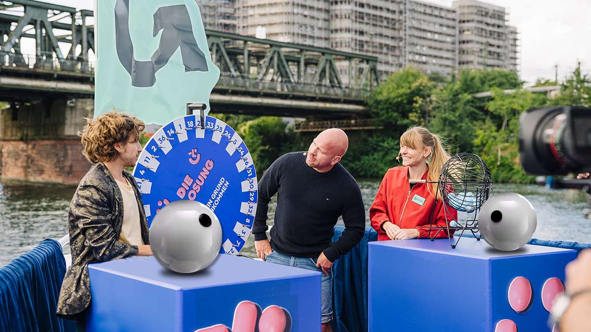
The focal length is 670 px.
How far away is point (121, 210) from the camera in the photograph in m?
3.24

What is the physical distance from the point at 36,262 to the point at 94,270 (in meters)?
1.31

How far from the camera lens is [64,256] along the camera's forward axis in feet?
18.0

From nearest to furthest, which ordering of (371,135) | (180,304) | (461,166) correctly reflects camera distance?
(180,304) → (461,166) → (371,135)

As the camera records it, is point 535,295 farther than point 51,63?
No

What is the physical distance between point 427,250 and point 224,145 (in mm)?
1528

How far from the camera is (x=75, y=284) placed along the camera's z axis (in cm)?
299

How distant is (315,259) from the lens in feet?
14.6

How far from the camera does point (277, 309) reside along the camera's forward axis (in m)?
2.69

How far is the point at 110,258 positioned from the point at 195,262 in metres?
0.62

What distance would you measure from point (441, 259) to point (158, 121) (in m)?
2.34

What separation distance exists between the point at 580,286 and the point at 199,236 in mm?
1553

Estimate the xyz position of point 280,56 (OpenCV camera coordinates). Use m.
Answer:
(-1.25, -9.43, 57.97)

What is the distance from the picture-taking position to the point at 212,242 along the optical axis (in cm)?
268

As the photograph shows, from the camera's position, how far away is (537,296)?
359 cm

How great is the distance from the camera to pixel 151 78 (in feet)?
16.4

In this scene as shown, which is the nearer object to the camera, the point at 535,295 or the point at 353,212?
the point at 535,295

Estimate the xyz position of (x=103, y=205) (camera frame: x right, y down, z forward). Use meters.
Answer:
(-0.90, 0.19, 3.13)

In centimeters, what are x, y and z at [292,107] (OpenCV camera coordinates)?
(-20, -423, 4891)

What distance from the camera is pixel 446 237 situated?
14.3 ft

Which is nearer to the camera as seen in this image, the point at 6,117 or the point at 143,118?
the point at 143,118

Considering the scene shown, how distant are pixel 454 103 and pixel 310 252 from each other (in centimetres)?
5144

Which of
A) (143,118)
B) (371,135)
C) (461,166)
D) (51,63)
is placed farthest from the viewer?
(371,135)
